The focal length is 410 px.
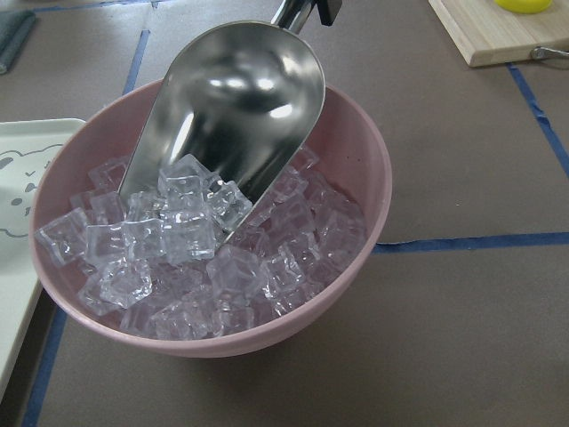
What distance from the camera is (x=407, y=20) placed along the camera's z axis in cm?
48.1

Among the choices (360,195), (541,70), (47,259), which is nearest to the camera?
(47,259)

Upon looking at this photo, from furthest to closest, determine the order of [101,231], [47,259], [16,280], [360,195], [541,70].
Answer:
1. [541,70]
2. [16,280]
3. [360,195]
4. [101,231]
5. [47,259]

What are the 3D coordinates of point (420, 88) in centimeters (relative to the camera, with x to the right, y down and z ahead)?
(13.4, -12.6, 41.0)

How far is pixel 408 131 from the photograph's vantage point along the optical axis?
1.238 feet

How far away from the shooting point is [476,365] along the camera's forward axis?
257mm

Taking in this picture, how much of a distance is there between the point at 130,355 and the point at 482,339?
231mm

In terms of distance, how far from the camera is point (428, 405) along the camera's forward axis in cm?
24.6

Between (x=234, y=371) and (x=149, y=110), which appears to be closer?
(x=234, y=371)

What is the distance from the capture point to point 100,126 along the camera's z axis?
0.269 metres

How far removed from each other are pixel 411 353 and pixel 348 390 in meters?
0.047

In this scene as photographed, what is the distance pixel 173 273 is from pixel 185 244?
0.017 m

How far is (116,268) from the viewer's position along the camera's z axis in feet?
0.735

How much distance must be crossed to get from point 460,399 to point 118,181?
25.3cm

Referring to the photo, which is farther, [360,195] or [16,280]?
[16,280]

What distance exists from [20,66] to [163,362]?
413 mm

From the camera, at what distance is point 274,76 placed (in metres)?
0.247

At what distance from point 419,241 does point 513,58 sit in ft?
0.812

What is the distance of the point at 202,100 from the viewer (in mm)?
253

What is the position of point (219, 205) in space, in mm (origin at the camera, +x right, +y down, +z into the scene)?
(-38, -6, 241)

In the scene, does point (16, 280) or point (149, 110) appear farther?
point (16, 280)

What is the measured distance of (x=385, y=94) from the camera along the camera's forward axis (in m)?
0.408

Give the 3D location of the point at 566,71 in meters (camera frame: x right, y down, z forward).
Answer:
(0.281, -0.144, 0.410)
